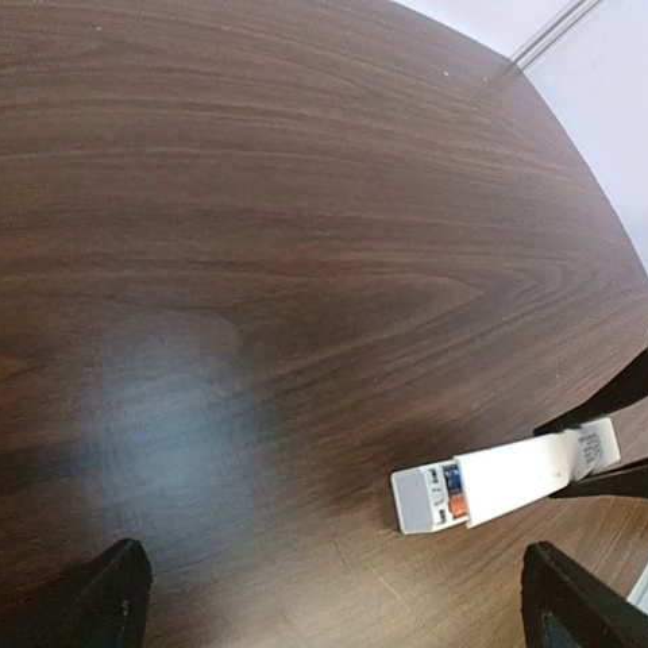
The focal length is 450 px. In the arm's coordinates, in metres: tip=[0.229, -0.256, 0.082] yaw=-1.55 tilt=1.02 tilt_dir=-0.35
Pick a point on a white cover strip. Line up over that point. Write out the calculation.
White cover strip: pixel (536, 470)
Going straight down, the gripper lands at: (230, 563)
Error right in the picture ≈ 0.123 m
Error up in the picture ≈ 0.037 m
Picture right, in the arm's axes = (cos(yaw), sin(yaw)) = (cos(-1.55), sin(-1.55)) = (0.021, -1.000)
Picture up, in the arm's axes = (-sin(yaw), cos(yaw)) = (1.000, 0.021)
Move = error right * picture right + error up * picture up = 0.123 * (0.021, -1.000) + 0.037 * (1.000, 0.021) = (0.040, -0.122) m
Target = tip + move = (0.229, -0.256) + (0.040, -0.122) = (0.269, -0.378) m
Length of the move = sqrt(0.040^2 + (-0.122)^2) = 0.128 m
Lined up before the move (within 0.02 m)? 0.128 >= 0.02, so no
